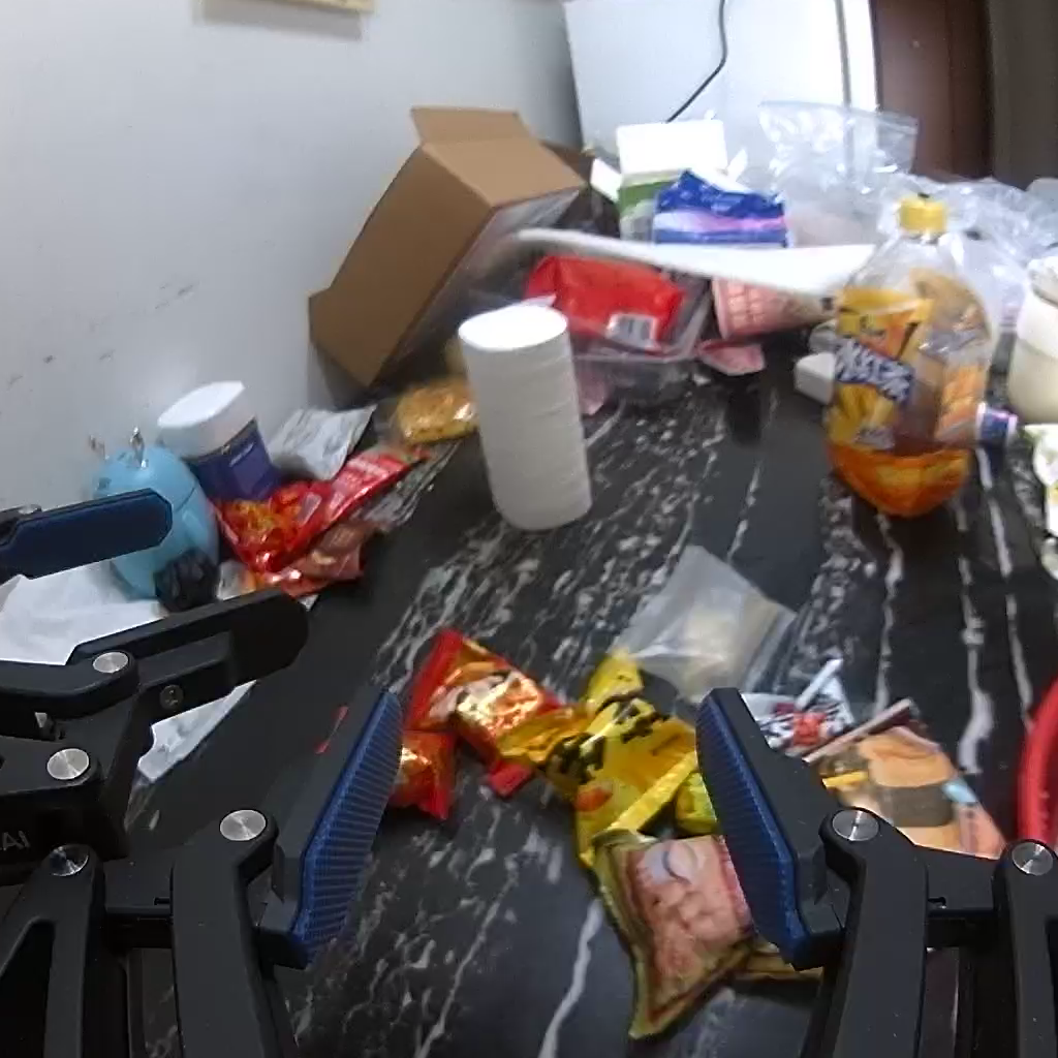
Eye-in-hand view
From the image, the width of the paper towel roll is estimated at 63 mm.
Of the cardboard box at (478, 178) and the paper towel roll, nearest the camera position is the paper towel roll.
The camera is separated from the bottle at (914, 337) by 300 mm.
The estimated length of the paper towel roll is 143 mm.
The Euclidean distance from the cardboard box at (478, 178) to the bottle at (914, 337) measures 353 mm.
